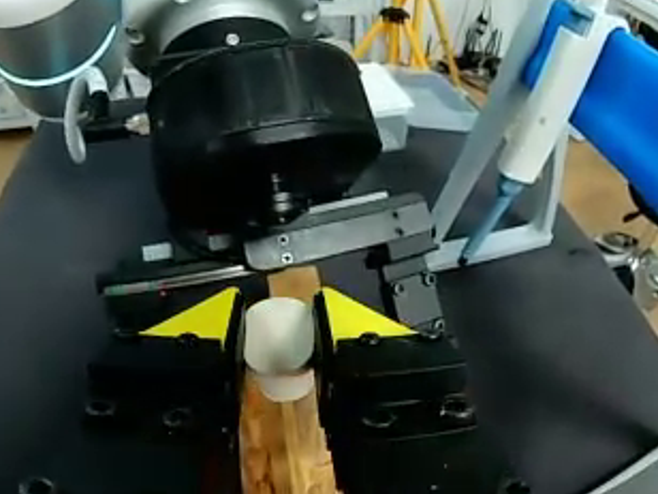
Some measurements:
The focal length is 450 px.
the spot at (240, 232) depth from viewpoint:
16.0 centimetres.
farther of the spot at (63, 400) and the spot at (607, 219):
The spot at (607, 219).
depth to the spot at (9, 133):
181.1 centimetres.
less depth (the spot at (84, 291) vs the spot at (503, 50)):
The spot at (84, 291).
